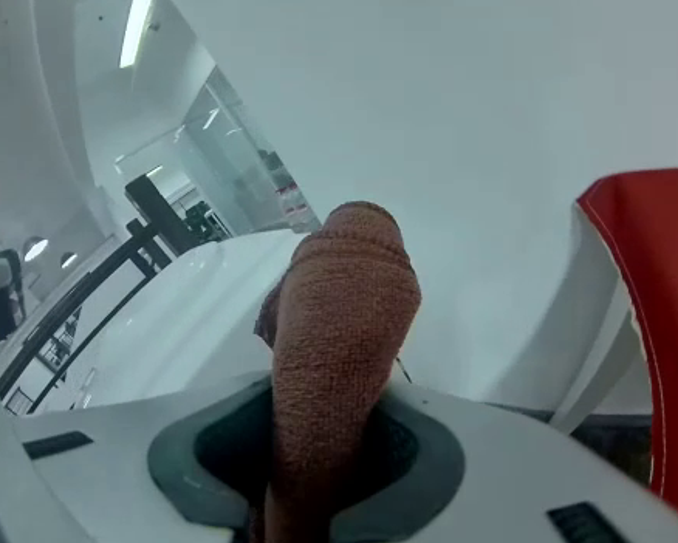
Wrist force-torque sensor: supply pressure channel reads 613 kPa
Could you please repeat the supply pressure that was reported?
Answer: 613 kPa
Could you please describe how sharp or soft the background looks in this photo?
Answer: Slightly soft and hazy
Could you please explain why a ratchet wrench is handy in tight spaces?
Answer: It can turn a fastener with short back-and-forth strokes without being lifted off and repositioned.
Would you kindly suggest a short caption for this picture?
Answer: Gripper holding a cloth in a white room
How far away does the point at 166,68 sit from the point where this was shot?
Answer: 207 cm
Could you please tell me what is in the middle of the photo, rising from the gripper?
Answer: A bunched-up brown cloth
